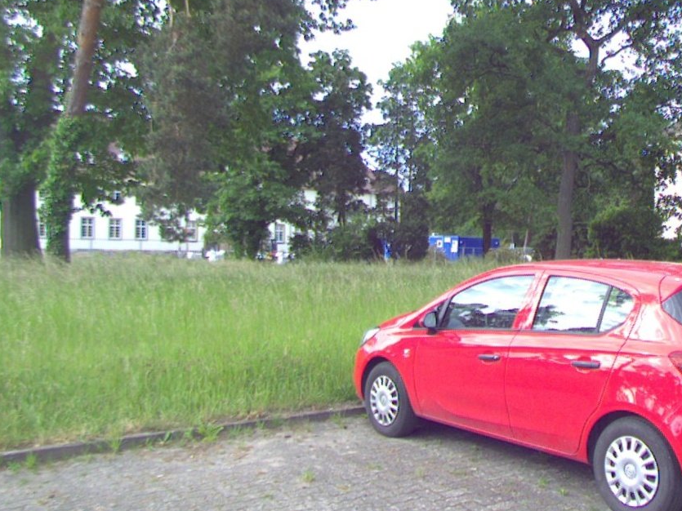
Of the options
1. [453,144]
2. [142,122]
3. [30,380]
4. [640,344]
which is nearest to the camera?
[640,344]

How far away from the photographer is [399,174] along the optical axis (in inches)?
2117

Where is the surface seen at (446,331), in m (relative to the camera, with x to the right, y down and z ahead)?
(0.81, 0.55, 6.07)

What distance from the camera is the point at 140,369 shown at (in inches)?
286

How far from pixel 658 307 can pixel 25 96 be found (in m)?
24.7

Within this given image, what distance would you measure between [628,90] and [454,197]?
24.9 m

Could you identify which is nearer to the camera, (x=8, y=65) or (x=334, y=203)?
(x=8, y=65)

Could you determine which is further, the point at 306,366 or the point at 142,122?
the point at 142,122

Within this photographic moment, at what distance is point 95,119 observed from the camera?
85.6ft

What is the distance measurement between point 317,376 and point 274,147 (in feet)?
155

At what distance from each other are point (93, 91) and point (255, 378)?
71.2ft

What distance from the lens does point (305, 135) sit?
52.2 meters

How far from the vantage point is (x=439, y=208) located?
54.2 metres

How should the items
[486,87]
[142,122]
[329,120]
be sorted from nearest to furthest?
[142,122]
[486,87]
[329,120]

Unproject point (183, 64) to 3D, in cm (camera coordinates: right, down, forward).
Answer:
(-392, -468, 2134)

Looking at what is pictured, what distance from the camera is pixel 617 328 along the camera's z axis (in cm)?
479

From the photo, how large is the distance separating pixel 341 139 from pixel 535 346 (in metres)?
48.3

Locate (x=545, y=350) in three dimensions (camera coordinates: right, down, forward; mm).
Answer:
(1345, 600, 5194)

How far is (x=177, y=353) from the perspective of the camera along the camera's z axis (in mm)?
8282

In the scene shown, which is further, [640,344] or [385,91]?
[385,91]

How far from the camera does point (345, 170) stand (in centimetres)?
5310

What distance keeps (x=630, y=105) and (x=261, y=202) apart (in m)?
31.9

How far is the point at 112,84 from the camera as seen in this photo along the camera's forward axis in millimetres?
26293
